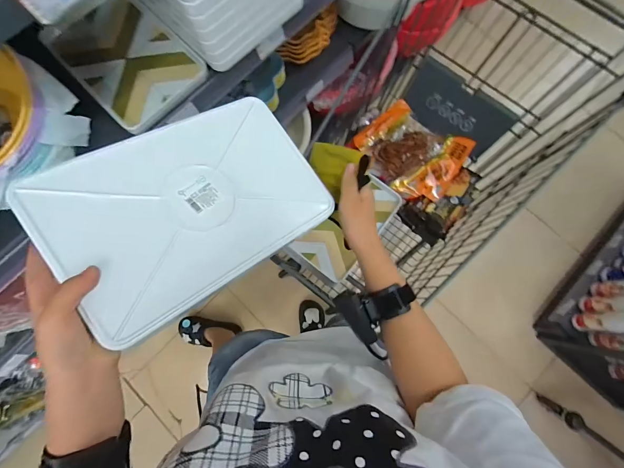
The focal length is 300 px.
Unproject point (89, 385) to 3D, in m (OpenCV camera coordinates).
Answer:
(-0.200, 0.136, 0.267)

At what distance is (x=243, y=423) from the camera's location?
0.252 meters

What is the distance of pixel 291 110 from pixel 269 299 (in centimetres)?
75.2

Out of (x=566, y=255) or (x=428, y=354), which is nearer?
(x=428, y=354)

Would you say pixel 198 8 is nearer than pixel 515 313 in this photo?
Yes

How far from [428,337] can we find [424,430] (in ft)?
0.322

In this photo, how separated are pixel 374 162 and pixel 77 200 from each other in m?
0.757

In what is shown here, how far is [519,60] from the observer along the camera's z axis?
0.627 metres

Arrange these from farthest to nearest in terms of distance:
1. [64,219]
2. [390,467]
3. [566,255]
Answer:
1. [566,255]
2. [64,219]
3. [390,467]

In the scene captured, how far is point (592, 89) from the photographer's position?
1.961 ft

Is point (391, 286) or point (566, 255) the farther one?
point (566, 255)

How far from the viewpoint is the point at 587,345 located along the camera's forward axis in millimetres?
1158

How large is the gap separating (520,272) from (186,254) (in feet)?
4.751

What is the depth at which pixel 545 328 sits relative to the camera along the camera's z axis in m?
1.294

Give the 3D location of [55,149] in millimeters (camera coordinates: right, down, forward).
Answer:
(-405, -134, 470)

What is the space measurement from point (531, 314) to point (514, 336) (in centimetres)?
12.2

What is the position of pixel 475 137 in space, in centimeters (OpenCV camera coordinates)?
(43.5, -25.8, 79.4)

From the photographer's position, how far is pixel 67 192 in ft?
0.921

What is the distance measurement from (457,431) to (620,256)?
1.424m

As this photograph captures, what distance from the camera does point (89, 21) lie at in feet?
2.031

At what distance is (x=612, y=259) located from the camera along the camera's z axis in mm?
1184

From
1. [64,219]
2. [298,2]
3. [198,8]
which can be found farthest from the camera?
[298,2]

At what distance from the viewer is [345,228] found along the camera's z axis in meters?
0.390
